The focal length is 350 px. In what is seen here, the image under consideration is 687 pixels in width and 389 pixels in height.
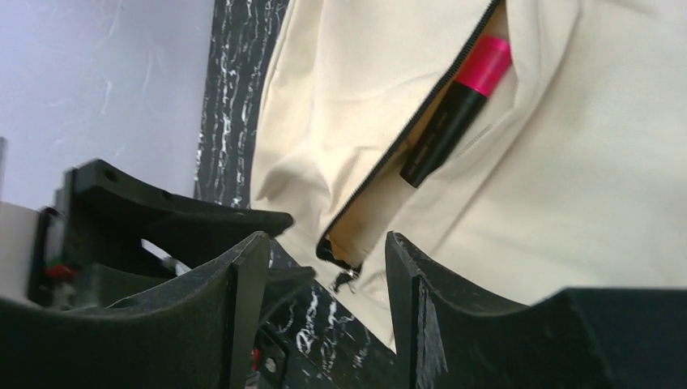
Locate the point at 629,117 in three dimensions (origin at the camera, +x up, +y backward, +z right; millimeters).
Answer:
(40, -174, 143)

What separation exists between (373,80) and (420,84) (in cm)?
3.2

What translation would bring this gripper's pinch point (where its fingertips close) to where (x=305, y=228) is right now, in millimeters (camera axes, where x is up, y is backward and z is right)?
(-10, -168, -27)

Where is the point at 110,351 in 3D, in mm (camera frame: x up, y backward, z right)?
(-22, -50, -33)

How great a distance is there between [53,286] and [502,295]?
0.734 feet

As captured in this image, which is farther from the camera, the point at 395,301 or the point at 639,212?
the point at 639,212

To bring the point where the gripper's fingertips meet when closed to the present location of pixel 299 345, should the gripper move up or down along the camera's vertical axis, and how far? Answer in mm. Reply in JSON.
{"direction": "down", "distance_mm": 181}

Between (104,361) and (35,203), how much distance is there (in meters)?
0.692

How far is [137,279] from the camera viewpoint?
0.152 m

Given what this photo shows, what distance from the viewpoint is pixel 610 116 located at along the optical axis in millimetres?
181

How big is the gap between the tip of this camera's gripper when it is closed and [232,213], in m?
0.091

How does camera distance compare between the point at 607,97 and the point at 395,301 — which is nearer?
the point at 395,301

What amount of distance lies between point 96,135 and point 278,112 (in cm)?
43.5

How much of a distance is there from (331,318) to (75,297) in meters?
0.323

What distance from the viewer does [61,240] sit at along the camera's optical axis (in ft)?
0.483

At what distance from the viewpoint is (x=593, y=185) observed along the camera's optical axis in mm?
183

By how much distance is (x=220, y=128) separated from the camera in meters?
0.601

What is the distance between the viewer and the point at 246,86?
1.770 ft

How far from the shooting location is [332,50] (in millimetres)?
242

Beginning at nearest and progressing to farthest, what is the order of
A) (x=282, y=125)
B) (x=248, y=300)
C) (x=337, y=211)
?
(x=248, y=300), (x=337, y=211), (x=282, y=125)

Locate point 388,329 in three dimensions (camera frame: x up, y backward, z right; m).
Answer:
(-0.117, -0.313, 0.040)

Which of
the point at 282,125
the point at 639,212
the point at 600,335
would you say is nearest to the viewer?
the point at 600,335

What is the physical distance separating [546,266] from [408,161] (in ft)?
0.351

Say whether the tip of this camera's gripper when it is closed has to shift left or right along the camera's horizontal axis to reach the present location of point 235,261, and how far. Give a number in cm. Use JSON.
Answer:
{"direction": "left", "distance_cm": 2.4}

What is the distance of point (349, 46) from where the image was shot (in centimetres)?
23.8

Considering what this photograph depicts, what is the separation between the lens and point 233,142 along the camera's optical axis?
1.882 ft

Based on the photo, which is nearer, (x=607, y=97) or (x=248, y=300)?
(x=248, y=300)
